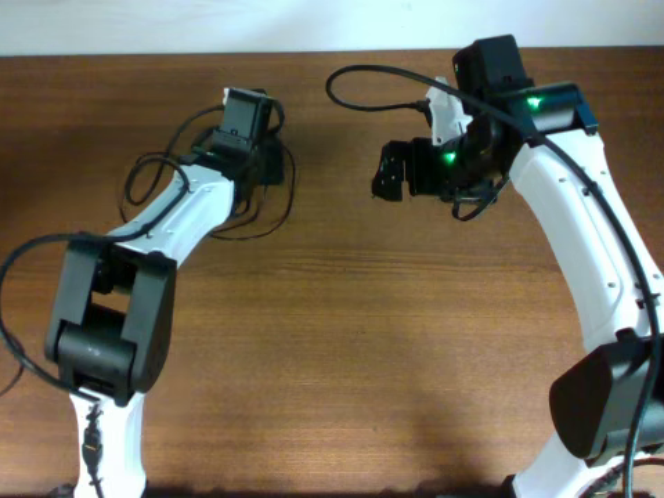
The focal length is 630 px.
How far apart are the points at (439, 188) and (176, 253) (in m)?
0.307
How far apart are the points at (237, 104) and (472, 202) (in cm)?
29.7
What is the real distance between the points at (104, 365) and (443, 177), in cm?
40.2
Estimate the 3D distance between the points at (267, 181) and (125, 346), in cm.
41.0
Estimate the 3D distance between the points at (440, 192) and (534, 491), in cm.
32.5
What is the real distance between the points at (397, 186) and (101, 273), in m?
0.340
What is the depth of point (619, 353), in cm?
42.9
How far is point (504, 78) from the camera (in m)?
0.599
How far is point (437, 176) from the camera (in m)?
0.695
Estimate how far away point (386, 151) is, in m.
0.710
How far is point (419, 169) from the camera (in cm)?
69.4
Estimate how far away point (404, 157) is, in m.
0.715
